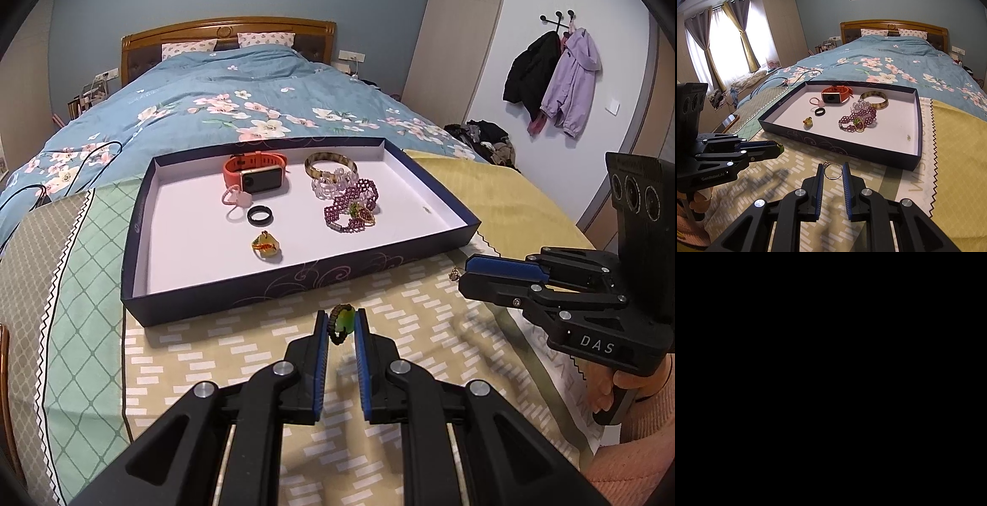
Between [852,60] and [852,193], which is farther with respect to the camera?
[852,60]

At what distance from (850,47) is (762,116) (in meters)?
1.510

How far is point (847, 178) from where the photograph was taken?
0.093m

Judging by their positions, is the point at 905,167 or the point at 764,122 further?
the point at 764,122

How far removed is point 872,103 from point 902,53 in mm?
1169

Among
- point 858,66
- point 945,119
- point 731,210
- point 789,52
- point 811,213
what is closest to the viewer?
point 811,213

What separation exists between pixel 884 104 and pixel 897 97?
4.9 cm

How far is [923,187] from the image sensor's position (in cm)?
12.0

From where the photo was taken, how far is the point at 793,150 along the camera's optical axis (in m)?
0.210

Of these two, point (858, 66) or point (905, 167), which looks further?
point (858, 66)

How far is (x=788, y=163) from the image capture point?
193 millimetres

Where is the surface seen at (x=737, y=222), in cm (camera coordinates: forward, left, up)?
(4.3, 5.1, -5.0)

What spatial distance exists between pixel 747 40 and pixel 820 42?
4.903 ft

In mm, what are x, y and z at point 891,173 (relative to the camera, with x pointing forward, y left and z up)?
(149, -75, -59)

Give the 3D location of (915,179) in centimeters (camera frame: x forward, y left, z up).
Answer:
(13.3, -10.5, -6.5)

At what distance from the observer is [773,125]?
0.231m

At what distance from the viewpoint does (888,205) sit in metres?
0.065

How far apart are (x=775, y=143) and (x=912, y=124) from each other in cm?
22.5

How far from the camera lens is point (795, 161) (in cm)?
19.3

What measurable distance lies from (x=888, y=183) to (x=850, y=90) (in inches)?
8.92

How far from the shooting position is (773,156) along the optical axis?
0.159 meters

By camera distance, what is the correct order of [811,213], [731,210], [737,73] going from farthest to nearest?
1. [737,73]
2. [731,210]
3. [811,213]

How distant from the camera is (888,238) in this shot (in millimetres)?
39
